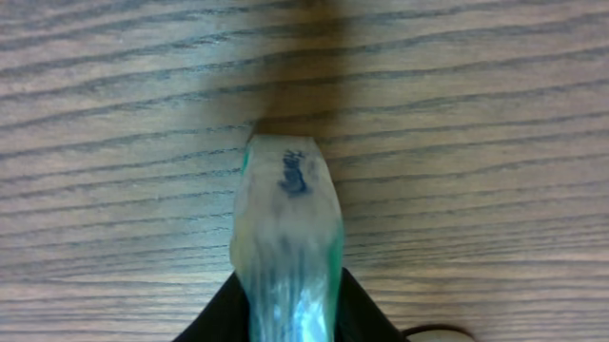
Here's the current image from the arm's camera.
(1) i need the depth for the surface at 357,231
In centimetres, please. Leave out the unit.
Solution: 13.3
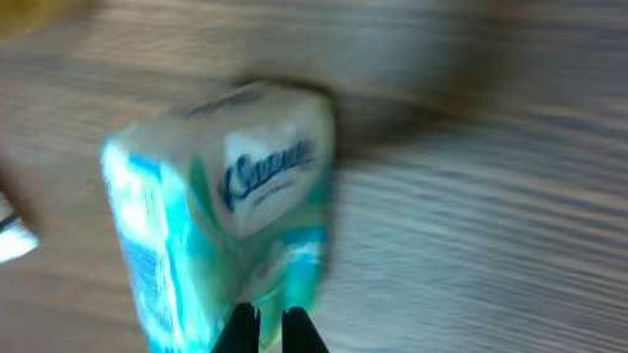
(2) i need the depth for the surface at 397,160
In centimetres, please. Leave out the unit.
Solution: 11.5
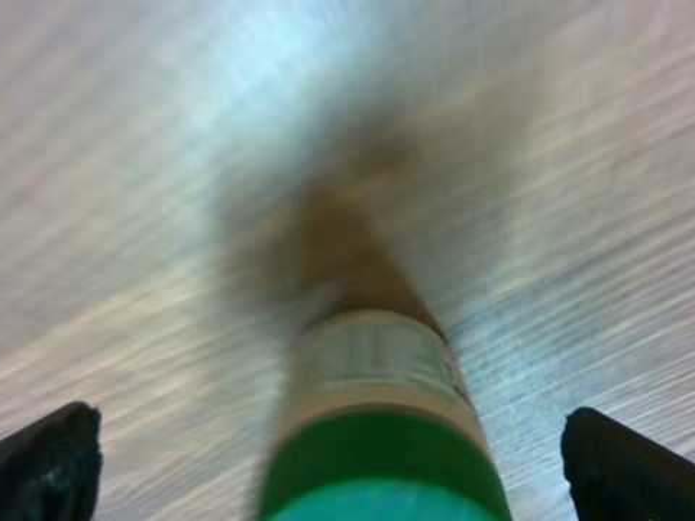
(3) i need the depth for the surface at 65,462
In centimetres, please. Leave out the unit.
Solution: 8.3
